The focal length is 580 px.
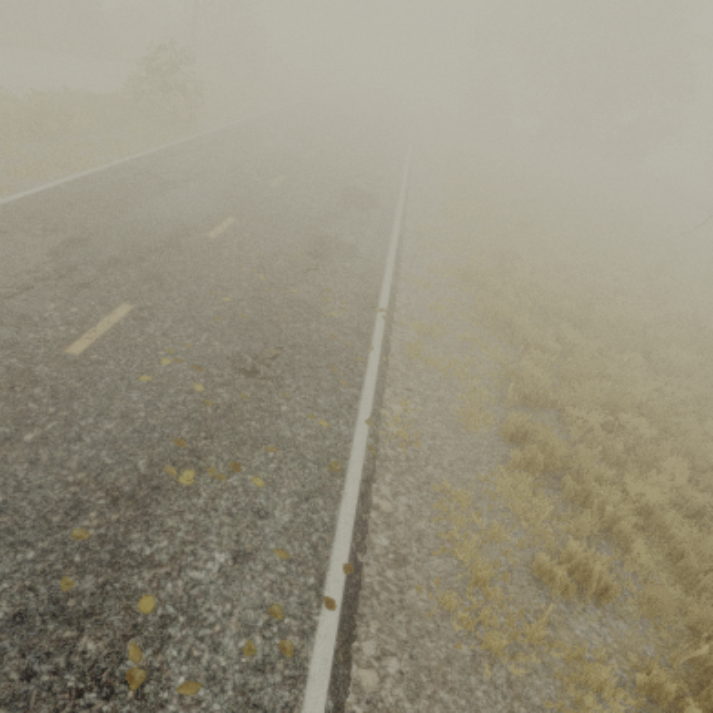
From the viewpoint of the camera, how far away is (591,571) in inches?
244

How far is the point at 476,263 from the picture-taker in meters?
14.1

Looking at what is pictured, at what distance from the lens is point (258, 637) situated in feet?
15.2

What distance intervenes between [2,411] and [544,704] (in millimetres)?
5756

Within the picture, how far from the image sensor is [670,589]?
6581 millimetres

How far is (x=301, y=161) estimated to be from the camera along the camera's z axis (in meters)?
19.9

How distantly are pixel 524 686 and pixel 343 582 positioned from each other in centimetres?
178

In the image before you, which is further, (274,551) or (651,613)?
(651,613)

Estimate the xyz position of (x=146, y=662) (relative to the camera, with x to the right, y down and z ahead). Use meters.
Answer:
(-1.49, 2.17, 4.23)

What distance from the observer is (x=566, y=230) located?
21.7 m

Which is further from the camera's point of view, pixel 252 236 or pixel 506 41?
pixel 506 41

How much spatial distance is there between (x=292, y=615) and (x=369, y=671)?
765 mm

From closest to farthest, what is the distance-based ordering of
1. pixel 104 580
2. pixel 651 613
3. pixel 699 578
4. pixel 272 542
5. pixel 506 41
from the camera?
pixel 104 580 → pixel 272 542 → pixel 651 613 → pixel 699 578 → pixel 506 41

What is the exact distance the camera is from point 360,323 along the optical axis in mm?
10117

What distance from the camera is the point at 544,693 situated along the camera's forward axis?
505cm

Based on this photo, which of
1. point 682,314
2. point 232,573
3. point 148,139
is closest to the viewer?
point 232,573

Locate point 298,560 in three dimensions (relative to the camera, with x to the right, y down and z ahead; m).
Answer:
(-0.53, 1.86, 5.39)

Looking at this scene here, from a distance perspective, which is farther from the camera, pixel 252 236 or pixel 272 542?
pixel 252 236

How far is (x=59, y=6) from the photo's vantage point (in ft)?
113

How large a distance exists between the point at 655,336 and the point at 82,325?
489 inches

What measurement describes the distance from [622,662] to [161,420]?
5.25 metres

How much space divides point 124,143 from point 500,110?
32405 mm
